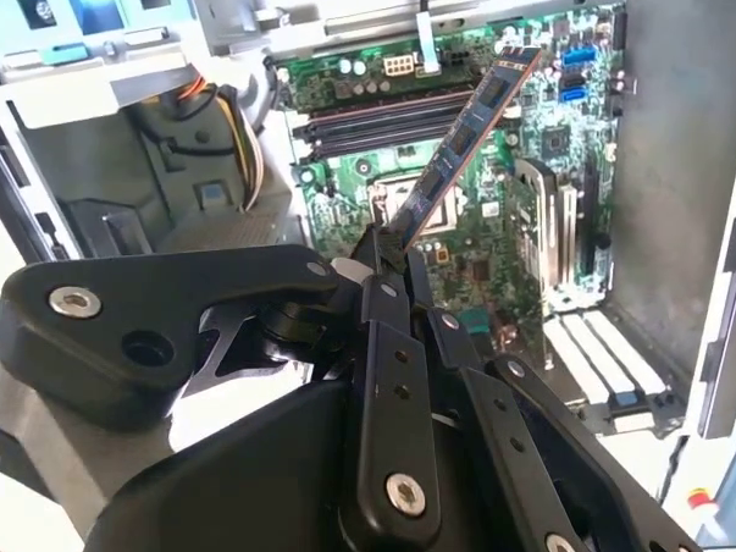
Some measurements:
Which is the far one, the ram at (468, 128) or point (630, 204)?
Point (630, 204) is further.
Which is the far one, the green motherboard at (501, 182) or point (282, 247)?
The green motherboard at (501, 182) is further.
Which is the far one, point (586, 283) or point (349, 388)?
Point (586, 283) is further.
